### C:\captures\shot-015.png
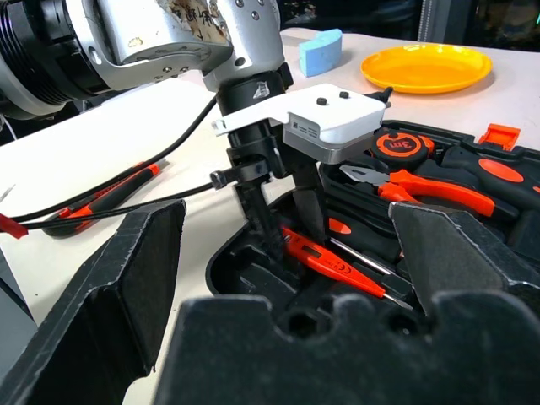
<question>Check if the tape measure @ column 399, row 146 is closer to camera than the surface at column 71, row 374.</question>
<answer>No.</answer>
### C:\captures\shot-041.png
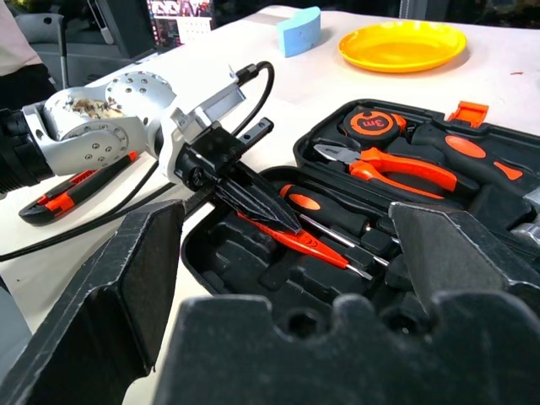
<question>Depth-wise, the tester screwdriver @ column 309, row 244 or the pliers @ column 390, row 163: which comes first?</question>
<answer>The tester screwdriver.</answer>
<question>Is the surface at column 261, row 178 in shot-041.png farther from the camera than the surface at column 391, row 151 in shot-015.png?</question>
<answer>No.</answer>
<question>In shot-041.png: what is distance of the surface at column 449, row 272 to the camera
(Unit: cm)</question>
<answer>7.3 centimeters.</answer>
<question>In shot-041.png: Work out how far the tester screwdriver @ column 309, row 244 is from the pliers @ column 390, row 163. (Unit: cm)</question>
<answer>11.2 centimeters.</answer>
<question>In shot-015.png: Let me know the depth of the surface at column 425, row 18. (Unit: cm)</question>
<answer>78.2 centimeters.</answer>
